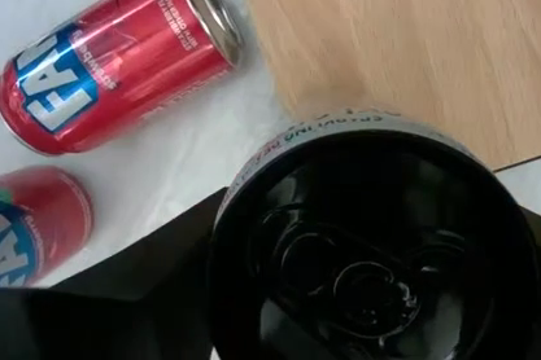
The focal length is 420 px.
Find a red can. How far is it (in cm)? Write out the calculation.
Location: (149, 44)
Edge pixels: (83, 11), (145, 115)
Apparent span = √((145 - 83)² + (115 - 11)²) = 121 px
Actual span ≈ 5.8 cm
Depth = focal length · actual span / apparent span = 420 · 5.8 / 121 = 20.1 cm
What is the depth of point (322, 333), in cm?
7.0
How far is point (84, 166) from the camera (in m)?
0.275
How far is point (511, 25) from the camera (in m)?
0.215
